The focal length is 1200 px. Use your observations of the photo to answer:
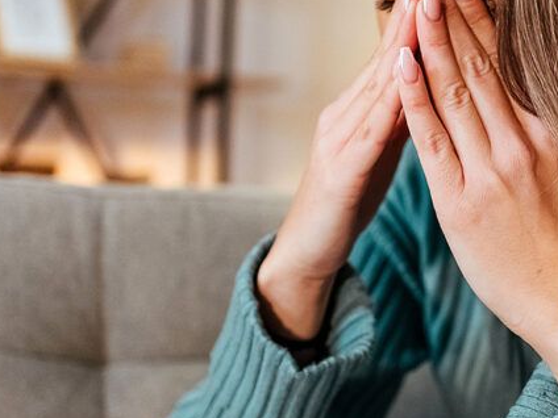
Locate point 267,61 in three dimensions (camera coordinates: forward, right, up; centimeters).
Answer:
(386, -3, 47)

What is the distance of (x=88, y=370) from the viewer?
1.27 meters

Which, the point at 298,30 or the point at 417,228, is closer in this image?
the point at 417,228

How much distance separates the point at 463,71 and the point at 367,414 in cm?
39

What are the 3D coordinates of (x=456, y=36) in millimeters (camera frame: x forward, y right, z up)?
(812, 121, 118)

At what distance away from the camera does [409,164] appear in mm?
1125

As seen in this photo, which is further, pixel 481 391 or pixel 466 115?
pixel 481 391

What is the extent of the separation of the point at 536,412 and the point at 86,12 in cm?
313

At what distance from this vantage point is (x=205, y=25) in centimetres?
380

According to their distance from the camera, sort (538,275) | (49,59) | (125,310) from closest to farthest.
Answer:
1. (538,275)
2. (125,310)
3. (49,59)

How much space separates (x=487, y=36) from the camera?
813mm

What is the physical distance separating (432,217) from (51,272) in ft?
1.32

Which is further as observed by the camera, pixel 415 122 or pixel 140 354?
pixel 140 354

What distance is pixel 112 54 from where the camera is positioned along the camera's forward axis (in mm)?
3739

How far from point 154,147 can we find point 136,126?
86mm

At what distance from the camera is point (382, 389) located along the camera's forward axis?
1.10m

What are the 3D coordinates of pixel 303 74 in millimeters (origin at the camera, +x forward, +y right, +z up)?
(3869, 81, 433)

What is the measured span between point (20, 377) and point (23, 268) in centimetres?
11

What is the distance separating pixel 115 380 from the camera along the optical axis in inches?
50.4

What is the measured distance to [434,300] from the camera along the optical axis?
1.12m

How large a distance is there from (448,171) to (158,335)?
0.56 metres

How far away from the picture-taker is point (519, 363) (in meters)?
1.03

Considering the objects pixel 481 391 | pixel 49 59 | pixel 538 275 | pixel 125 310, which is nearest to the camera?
pixel 538 275
